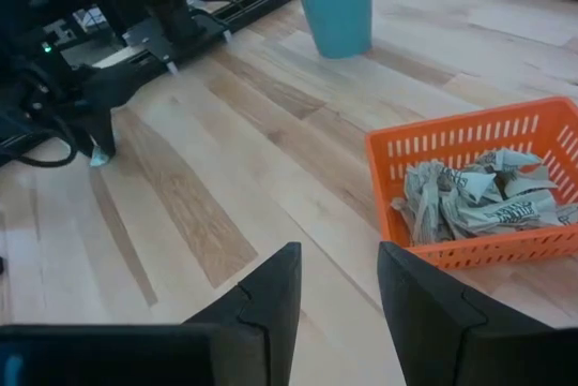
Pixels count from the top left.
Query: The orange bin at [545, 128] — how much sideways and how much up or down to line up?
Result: Right by 7.0 in / up by 0.4 in.
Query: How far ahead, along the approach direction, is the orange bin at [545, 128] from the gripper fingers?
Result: 7.1 in.
